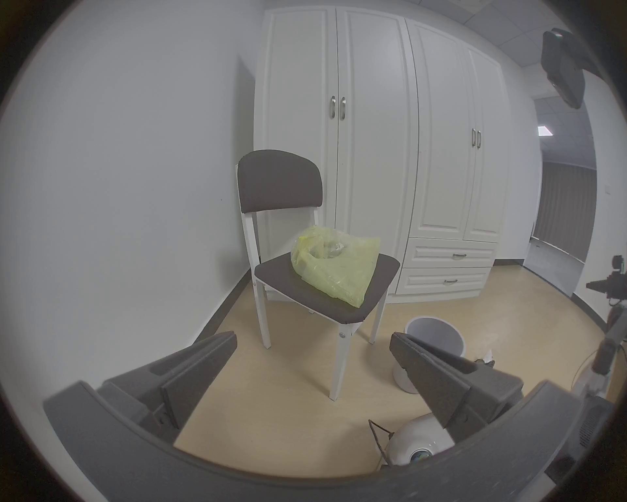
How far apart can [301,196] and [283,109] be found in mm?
453

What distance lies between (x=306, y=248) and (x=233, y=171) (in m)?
0.830

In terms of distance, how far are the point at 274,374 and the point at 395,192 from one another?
97.4 centimetres

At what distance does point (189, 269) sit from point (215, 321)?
32.1 centimetres

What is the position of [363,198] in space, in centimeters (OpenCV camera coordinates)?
(24.1, -25.6, 77.2)

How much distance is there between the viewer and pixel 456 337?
45.3 cm

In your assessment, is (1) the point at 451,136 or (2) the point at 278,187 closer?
(2) the point at 278,187

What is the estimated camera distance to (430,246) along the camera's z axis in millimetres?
841

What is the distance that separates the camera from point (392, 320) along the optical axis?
86.6 cm

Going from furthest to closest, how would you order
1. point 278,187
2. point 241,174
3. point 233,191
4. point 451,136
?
point 233,191
point 451,136
point 278,187
point 241,174

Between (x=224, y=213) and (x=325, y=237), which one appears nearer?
(x=325, y=237)

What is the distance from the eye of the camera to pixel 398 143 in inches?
26.08

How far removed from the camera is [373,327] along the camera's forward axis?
0.697m

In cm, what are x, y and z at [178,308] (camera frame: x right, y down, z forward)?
(-53.1, 22.3, 53.8)

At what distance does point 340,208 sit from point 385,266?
1.252 ft

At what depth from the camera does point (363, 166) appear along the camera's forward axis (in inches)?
28.20

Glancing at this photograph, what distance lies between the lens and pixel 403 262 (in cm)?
88.5

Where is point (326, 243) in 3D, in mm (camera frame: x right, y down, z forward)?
(44, -27, 587)

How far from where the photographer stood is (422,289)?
3.102 ft

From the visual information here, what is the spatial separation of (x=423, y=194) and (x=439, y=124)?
1.260 feet

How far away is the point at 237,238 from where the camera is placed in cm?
102.9

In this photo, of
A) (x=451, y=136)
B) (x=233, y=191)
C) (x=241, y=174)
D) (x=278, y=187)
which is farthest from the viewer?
(x=233, y=191)

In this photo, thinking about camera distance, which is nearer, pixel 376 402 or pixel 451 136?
pixel 376 402
